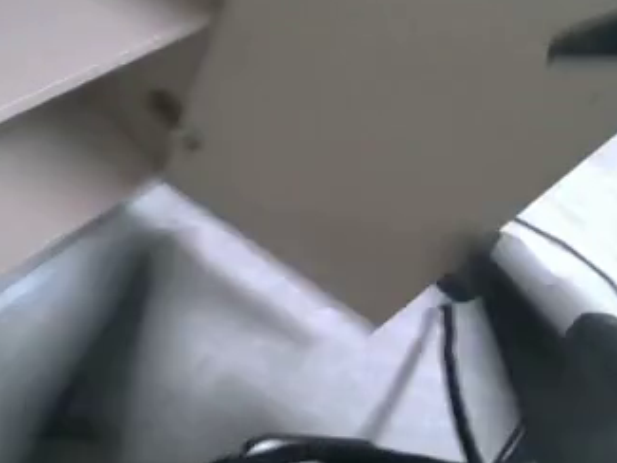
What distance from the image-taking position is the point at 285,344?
100.2 centimetres

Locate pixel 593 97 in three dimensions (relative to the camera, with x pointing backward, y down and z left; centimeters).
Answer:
(-56.9, -11.7, -24.9)

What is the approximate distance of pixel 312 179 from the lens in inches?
30.48

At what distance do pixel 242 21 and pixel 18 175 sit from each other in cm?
33.4

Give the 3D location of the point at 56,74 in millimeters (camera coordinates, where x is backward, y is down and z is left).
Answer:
(-527, -134, 217)

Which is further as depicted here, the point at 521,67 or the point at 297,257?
the point at 297,257

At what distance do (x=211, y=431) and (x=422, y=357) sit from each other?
0.450 m

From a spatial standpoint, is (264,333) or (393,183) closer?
(393,183)

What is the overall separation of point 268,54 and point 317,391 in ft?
1.805

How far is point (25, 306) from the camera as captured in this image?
830 mm

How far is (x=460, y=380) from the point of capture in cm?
108.7

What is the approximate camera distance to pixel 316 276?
89.7 centimetres

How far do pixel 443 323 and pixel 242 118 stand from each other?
2.079 ft

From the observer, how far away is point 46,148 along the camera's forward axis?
2.590ft

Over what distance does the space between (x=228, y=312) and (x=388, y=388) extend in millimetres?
315

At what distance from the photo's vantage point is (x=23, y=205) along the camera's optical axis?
72.9cm

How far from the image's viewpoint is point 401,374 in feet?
3.602

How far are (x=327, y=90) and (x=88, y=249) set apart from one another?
46.0 centimetres

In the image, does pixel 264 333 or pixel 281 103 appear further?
pixel 264 333

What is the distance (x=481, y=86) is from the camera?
600 mm

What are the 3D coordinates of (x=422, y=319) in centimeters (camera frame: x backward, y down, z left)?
(-119.2, 17.0, -21.5)
